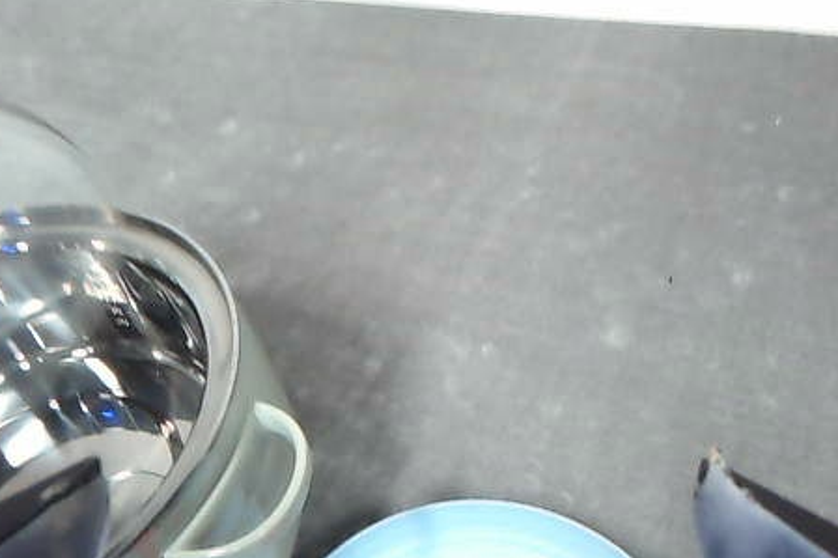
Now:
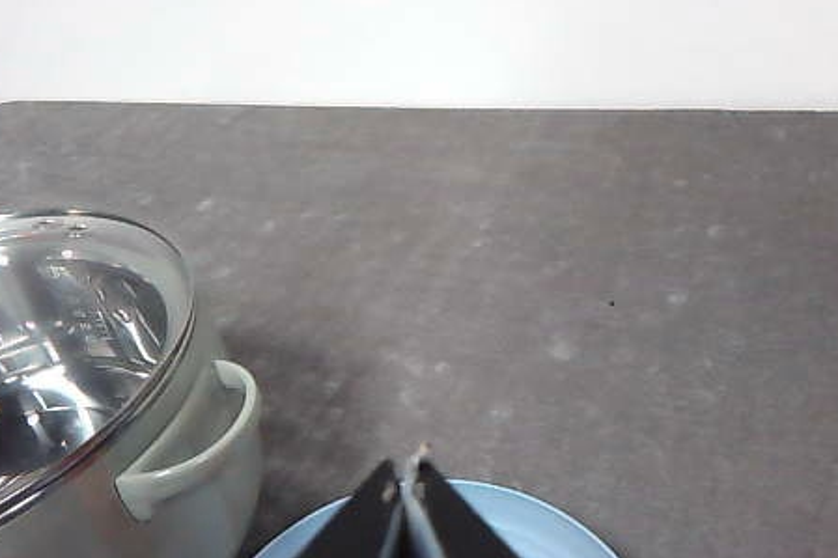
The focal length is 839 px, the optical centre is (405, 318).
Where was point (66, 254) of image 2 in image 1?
[92, 244]
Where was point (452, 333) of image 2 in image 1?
[498, 307]
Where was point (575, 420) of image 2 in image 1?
[629, 423]
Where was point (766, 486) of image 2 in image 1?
[827, 514]
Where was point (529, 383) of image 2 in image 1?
[580, 374]
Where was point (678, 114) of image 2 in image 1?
[749, 35]
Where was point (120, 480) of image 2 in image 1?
[169, 555]
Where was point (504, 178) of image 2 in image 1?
[554, 110]
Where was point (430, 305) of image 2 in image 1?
[474, 270]
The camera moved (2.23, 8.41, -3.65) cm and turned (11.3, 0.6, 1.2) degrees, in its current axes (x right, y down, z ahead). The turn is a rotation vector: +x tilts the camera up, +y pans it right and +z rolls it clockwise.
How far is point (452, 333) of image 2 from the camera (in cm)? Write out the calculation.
In image 1: (498, 307)
Lens distortion: small
Corrected for the turn = (498, 307) rotated by (-11.3, -0.6, -1.2) degrees = (492, 472)
Disparity in y = 472 − 333 = 139 px
Pixels from centre = 472 − 318 = 154 px
Depth = (focal length × move down − pixels from centre × move ahead) ÷ disparity = (839 × 8.41 − 154 × (-3.65)) ÷ 139 = (7055.99 − (-562.1)) ÷ 139 = 7618.09 ÷ 139 = 54.8 cm
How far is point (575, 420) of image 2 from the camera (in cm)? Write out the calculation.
In image 1: (629, 423)
Lens distortion: small
Corrected for the turn = (629, 423) rotated by (-11.3, -0.6, -1.2) degrees = (634, 592)
Disparity in y = 592 − 420 = 172 px
Pixels from centre = 592 − 318 = 274 px
Depth = (focal length × move down − pixels from centre × move ahead) ÷ disparity = (839 × 8.41 − 274 × (-3.65)) ÷ 172 = (7055.99 − (-1000.1)) ÷ 172 = 8056.09 ÷ 172 = 46.8 cm
